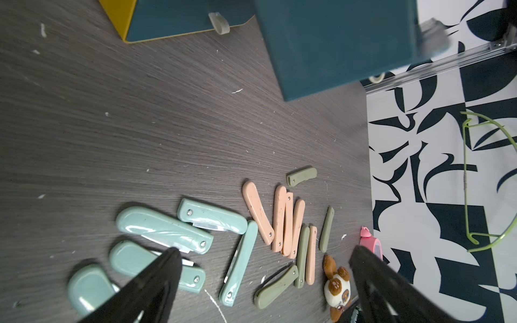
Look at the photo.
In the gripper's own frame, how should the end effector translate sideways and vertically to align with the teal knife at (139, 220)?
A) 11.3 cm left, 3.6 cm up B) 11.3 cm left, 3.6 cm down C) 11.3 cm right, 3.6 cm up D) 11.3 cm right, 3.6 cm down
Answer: B)
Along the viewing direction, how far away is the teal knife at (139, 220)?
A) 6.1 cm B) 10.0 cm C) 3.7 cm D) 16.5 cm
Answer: D)
